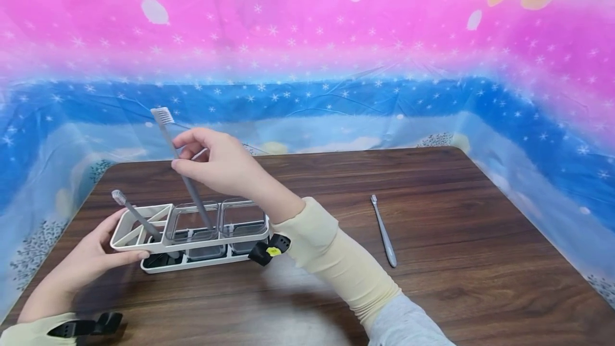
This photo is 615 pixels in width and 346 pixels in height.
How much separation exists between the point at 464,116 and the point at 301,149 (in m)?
0.502

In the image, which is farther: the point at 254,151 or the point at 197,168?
the point at 254,151

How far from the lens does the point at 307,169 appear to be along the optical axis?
630 mm

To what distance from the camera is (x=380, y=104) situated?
2.080ft

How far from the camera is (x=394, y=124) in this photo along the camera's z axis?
67.3 cm

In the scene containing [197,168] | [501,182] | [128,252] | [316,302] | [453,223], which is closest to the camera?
[197,168]

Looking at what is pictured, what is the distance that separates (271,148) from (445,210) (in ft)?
1.538

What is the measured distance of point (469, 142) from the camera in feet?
2.366

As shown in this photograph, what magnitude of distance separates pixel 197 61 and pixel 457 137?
75.3 cm

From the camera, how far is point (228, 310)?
1.278 feet

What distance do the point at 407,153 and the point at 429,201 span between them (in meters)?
0.203

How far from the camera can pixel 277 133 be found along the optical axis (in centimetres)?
63.6

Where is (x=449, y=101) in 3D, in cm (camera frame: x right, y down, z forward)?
(37.0, -22.0, 64.8)

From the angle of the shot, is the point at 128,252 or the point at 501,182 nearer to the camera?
the point at 128,252

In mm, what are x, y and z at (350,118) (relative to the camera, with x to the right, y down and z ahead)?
(104, -167, 646)

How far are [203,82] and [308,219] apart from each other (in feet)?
1.407

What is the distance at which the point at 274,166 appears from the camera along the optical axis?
637 mm

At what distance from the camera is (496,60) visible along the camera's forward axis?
23.66 inches

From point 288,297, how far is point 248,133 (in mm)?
423

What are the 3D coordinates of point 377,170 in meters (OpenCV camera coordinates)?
(0.179, -0.012, 0.652)

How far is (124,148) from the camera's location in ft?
1.912

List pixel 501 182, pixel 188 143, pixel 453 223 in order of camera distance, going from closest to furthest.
pixel 188 143
pixel 453 223
pixel 501 182

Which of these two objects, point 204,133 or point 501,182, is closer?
point 204,133
